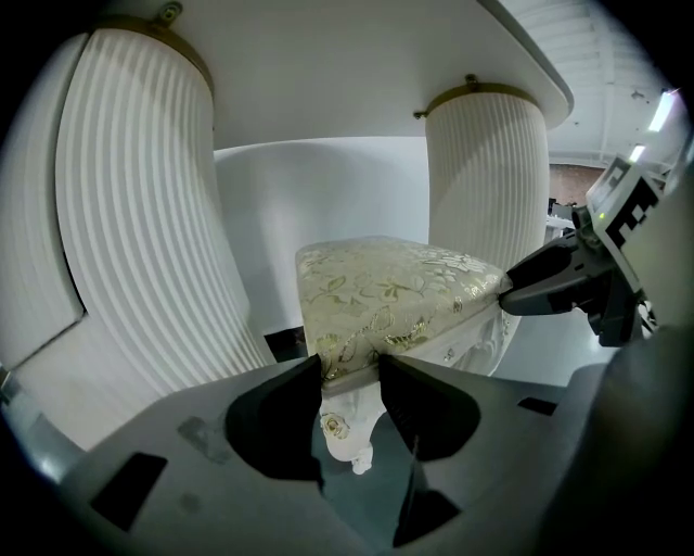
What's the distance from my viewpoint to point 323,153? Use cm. 45.6
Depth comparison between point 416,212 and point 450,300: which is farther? point 416,212
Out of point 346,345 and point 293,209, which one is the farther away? point 293,209
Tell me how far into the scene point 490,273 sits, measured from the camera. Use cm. 13.6
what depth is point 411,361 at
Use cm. 8.2
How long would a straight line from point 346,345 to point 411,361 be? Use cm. 3.8
